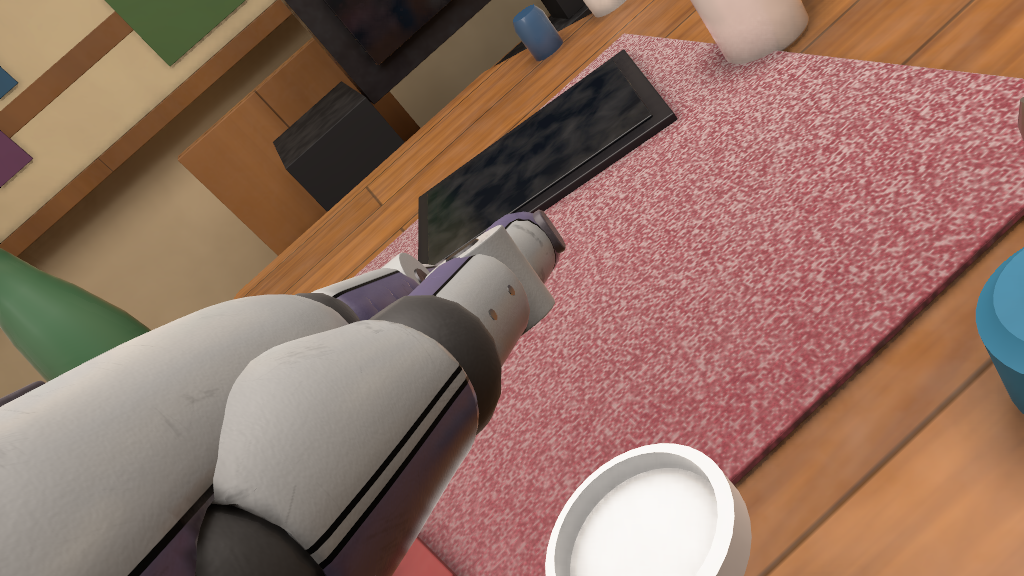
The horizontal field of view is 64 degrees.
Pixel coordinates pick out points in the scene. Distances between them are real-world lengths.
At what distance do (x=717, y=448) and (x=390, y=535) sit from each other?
19.00 inches

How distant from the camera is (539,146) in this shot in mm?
1045

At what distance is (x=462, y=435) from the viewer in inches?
4.34

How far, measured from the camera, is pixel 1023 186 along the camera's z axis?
54.0 cm

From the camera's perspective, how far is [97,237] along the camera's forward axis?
2.355 meters

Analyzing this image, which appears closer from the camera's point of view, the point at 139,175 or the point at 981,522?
the point at 981,522

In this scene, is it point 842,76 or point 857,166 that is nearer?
point 857,166

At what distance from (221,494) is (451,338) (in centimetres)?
4.4

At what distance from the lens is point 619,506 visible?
1.213ft

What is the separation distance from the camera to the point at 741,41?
0.875m

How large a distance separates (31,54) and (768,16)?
75.82 inches

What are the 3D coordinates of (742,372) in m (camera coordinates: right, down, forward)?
(0.163, 0.060, 0.577)

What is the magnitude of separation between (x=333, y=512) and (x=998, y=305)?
1.387 feet

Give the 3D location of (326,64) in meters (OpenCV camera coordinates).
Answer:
(-0.457, -0.551, 2.013)

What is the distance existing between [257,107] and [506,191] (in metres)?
1.201

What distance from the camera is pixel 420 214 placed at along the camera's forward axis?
1.146m

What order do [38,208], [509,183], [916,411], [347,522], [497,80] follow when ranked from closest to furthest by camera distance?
1. [347,522]
2. [916,411]
3. [509,183]
4. [497,80]
5. [38,208]

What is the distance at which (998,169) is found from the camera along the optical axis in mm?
563

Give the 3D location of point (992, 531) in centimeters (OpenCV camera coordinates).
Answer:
(24.1, 12.2, 41.0)

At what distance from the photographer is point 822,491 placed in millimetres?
483

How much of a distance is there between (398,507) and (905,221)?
575mm

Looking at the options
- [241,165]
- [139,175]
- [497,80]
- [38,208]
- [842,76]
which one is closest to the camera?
[842,76]

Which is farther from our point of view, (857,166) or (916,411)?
(857,166)
